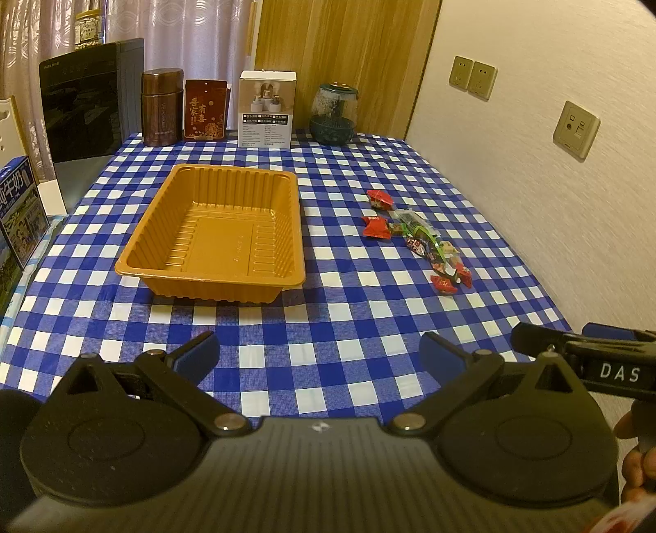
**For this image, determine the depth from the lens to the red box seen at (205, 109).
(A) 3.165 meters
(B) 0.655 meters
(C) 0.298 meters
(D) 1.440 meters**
B

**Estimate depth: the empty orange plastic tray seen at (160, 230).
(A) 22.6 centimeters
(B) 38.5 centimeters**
B

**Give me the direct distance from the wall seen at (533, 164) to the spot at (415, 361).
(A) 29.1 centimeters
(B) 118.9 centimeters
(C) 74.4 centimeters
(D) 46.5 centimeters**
D

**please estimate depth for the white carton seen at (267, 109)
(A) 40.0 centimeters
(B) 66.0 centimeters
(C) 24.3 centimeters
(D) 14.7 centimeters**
B

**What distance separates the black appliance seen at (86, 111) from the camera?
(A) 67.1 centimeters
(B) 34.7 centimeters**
A

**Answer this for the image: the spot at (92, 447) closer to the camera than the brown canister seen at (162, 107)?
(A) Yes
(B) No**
A

